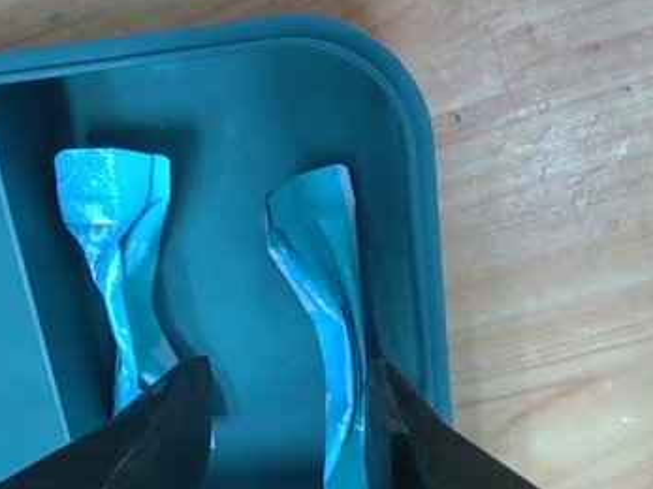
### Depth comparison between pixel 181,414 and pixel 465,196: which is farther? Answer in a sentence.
Pixel 465,196 is further away.

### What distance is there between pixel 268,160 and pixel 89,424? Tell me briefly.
Estimated: 69 millimeters.

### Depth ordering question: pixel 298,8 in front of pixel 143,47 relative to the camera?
nope

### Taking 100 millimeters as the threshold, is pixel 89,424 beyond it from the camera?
yep

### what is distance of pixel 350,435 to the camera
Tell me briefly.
174 millimeters, roughly.

